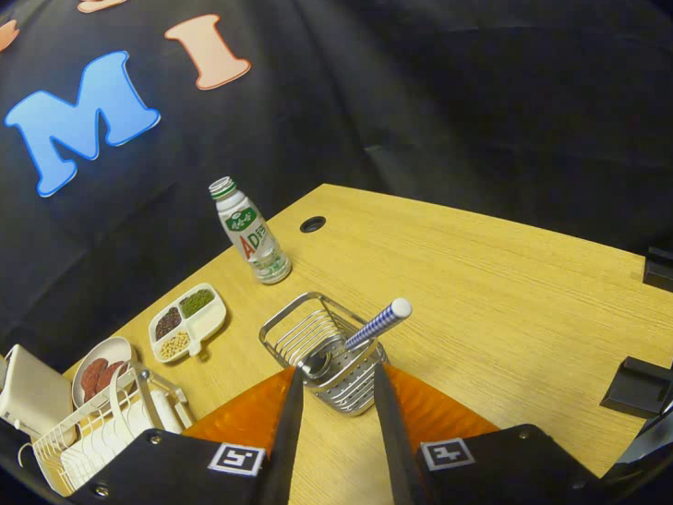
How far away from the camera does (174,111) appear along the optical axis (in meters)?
0.603

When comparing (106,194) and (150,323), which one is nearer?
(150,323)

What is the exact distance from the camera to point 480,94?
20.83 inches

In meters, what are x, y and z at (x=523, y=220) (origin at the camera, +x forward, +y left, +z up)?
(0.659, -0.475, 0.094)

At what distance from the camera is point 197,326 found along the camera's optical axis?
413 mm

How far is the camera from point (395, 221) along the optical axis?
19.89 inches

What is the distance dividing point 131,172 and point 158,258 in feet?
0.836

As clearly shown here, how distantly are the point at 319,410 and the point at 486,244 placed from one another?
0.311 meters

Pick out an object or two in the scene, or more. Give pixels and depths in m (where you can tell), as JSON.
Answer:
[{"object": "wooden table", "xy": [524, 295], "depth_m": 0.277}, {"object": "wire basket", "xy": [328, 345]}, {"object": "plate", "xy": [114, 349], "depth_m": 0.430}, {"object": "small bottle", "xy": [253, 233], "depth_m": 0.404}, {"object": "white dish rack", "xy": [95, 434]}]

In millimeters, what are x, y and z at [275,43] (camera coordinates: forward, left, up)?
(690, 186, 723)

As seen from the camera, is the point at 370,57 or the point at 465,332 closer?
the point at 465,332

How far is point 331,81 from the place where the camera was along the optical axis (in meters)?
0.777

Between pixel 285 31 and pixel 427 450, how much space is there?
1051 mm

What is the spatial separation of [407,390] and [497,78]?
67.6cm

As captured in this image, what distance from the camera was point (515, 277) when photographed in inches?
11.97

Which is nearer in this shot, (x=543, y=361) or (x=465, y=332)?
(x=543, y=361)

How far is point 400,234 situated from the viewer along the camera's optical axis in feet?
1.523

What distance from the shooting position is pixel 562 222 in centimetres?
57.0
